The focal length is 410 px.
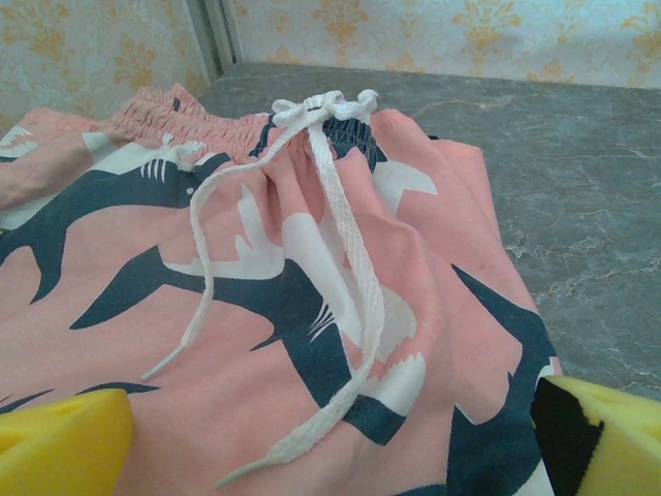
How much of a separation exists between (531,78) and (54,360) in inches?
17.31

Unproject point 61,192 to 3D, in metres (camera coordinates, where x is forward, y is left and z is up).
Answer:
(0.180, 0.118, 0.025)

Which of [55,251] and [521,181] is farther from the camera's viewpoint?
[521,181]

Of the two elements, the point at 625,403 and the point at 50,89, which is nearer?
the point at 625,403

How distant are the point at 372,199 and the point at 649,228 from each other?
0.639 feet

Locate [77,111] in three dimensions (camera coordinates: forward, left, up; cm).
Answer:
(33.3, 20.5, 11.4)

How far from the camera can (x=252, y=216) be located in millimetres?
154

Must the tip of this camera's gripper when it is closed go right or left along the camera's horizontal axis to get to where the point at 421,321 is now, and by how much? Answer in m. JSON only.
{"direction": "right", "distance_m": 0.024}

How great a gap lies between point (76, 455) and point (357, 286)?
0.252 ft

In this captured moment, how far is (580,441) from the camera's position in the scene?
77 mm

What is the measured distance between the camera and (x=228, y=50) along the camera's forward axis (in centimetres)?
46.9

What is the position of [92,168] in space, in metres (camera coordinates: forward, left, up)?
(0.183, 0.106, 0.036)

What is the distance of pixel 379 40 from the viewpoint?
420 mm

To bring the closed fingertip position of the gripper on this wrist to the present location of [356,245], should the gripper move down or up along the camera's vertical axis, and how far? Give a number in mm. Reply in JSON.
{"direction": "up", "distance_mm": 36}

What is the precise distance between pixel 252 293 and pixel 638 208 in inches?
9.51

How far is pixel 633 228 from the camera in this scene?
23.2cm

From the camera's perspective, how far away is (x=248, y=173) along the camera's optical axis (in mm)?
163

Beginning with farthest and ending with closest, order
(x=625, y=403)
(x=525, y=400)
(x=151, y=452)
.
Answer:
(x=525, y=400)
(x=151, y=452)
(x=625, y=403)

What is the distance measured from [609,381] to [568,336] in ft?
0.080

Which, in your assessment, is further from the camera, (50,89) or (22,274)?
(50,89)

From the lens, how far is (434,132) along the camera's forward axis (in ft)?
1.043

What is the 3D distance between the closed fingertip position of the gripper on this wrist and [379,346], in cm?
1.9

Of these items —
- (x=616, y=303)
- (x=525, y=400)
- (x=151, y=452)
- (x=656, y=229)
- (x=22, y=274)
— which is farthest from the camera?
(x=656, y=229)

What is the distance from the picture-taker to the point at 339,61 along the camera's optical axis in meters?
0.449

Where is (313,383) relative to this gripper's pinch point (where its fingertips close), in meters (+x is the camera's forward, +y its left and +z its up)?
(0.007, 0.004, 0.001)

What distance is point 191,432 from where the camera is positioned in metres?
0.096

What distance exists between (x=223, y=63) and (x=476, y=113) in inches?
11.85
